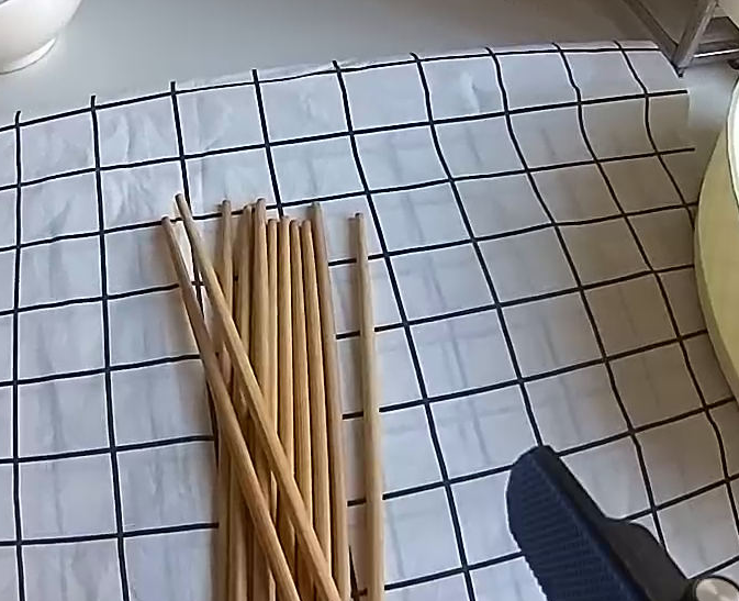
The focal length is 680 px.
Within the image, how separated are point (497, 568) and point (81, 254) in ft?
0.821

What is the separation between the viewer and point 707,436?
302 millimetres

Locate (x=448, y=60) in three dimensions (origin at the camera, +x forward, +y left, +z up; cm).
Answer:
(37.3, -5.0, 13.7)

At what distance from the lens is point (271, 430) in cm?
27.1

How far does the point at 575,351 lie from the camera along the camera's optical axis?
32.0 cm

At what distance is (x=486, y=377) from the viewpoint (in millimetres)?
310

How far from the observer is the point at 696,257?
33.5 cm

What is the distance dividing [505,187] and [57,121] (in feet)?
0.836

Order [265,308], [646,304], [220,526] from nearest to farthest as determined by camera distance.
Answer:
[220,526]
[265,308]
[646,304]

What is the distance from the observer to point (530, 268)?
339mm

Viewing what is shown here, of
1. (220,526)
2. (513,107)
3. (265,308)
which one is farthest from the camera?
(513,107)

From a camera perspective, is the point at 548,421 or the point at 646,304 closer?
the point at 548,421

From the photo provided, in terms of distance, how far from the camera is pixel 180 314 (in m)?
0.310

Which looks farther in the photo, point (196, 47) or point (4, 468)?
point (196, 47)

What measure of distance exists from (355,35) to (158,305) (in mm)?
228

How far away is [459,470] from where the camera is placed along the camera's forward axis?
11.34 inches

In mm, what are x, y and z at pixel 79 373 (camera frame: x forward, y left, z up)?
(290, 133, -35)

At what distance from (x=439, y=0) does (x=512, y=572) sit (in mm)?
371

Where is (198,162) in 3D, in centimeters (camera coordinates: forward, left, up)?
(35.0, 9.2, 7.5)

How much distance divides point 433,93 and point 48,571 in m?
0.316

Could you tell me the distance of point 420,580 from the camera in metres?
0.264

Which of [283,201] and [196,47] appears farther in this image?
[196,47]

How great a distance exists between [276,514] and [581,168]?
0.254 metres
